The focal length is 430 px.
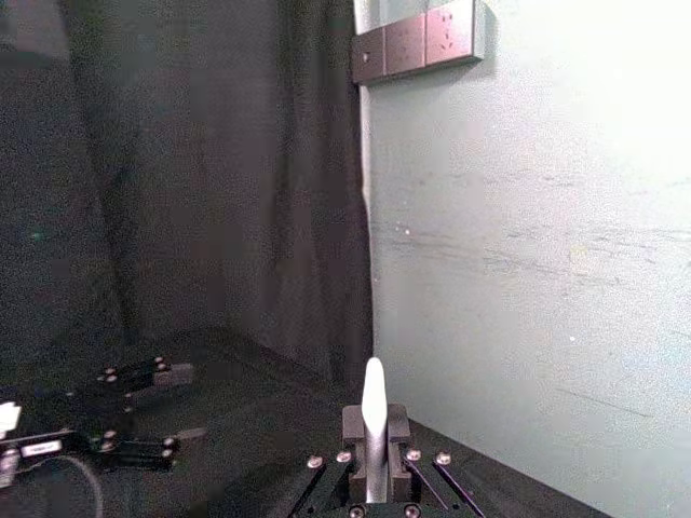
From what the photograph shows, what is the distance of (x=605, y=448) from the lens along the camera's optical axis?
0.651 metres

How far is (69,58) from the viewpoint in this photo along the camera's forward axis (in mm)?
645

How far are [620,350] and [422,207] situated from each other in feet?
1.311

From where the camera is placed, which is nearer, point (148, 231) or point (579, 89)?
point (579, 89)

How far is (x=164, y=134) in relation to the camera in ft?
2.436

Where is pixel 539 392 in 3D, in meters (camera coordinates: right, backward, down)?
(0.328, -0.712, 0.224)

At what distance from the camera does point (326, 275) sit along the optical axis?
918 mm

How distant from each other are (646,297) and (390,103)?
0.548m

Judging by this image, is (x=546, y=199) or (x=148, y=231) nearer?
(x=546, y=199)

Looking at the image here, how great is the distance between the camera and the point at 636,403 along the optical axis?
61.0cm

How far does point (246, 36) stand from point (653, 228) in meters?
0.726

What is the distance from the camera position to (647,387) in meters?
0.599

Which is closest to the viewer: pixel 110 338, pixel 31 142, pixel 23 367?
pixel 31 142

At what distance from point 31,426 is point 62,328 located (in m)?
0.463

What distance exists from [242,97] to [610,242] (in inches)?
26.04

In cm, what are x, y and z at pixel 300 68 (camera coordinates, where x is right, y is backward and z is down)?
(-8.6, -82.3, -37.2)

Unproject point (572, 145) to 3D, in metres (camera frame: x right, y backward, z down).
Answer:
(0.333, -0.616, -0.167)

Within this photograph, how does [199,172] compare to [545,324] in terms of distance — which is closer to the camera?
[545,324]

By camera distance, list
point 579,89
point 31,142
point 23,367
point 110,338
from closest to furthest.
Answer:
point 579,89 → point 31,142 → point 23,367 → point 110,338

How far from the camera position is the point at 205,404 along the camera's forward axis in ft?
1.867

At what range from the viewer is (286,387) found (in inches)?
23.72

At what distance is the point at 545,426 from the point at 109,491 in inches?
25.50

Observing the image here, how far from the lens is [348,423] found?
0.144 meters
